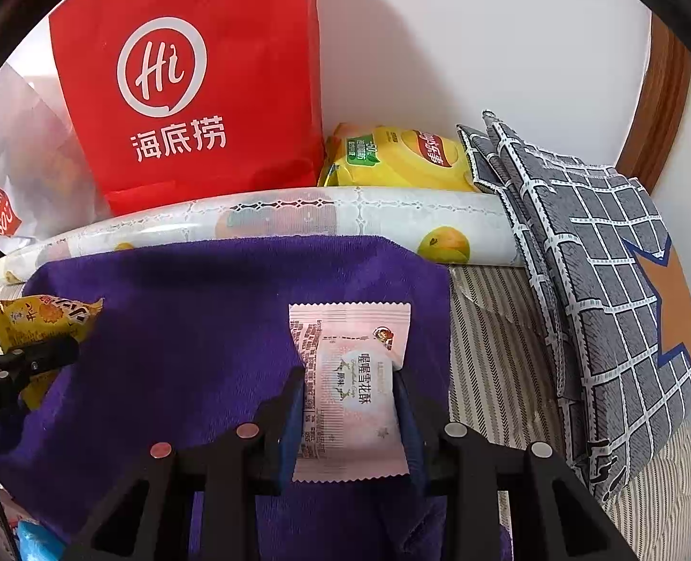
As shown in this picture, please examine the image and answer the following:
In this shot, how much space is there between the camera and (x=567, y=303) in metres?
0.135

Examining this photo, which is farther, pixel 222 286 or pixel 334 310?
pixel 222 286

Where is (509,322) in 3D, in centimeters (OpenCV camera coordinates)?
(12.0, 2.9, 18.9)

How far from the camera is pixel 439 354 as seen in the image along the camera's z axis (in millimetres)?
144

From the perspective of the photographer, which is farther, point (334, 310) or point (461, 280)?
point (461, 280)

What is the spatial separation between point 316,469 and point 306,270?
12.2 cm

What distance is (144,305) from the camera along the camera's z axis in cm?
18.2

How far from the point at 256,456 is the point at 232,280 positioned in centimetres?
14.2

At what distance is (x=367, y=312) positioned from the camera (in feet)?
0.413

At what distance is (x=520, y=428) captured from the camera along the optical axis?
0.453 feet

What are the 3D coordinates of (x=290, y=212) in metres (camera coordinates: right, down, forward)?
(-0.036, -0.045, 0.189)

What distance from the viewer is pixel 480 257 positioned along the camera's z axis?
20.4 centimetres

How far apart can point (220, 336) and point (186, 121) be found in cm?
16.1

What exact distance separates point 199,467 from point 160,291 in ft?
0.545

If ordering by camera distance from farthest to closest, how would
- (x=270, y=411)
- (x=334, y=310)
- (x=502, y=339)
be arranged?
(x=502, y=339) → (x=334, y=310) → (x=270, y=411)

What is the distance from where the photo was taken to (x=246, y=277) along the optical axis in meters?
0.190

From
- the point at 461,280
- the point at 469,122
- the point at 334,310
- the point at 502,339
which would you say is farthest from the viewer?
the point at 469,122

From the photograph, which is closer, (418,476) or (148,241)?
(418,476)

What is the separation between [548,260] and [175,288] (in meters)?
0.257

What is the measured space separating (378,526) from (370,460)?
1.84 inches

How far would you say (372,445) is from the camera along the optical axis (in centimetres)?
9.6

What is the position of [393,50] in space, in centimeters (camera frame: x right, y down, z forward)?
(4.7, -24.0, 23.4)

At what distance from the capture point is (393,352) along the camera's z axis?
11.3 centimetres
